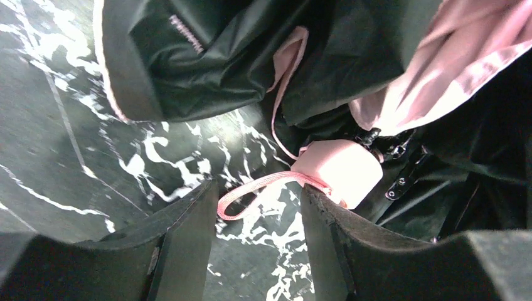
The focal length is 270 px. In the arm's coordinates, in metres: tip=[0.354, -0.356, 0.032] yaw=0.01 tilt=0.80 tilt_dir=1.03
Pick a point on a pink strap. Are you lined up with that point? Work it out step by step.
Pink strap: pixel (285, 177)
Going straight down, the gripper lands at: (249, 180)
Gap right in the picture ≈ 0.015 m
Gap up in the picture ≈ 0.004 m
Picture right, in the arm's axes = (cos(yaw), sin(yaw)) = (cos(0.01), sin(0.01)) = (1.000, 0.010)
Picture up, in the arm's axes = (-sin(yaw), cos(yaw)) = (-0.010, 1.000)
Move = gap right × picture right + gap up × picture up = 0.015 × (1.000, 0.010) + 0.004 × (-0.010, 1.000) = (0.015, 0.004) m
Goal = tip + move = (0.354, -0.356) + (0.015, 0.004) = (0.369, -0.352) m
Length of the move = √(0.015² + 0.004²) = 0.016 m
Lined up (within 0.02 m)? 0.016 < 0.02, so yes
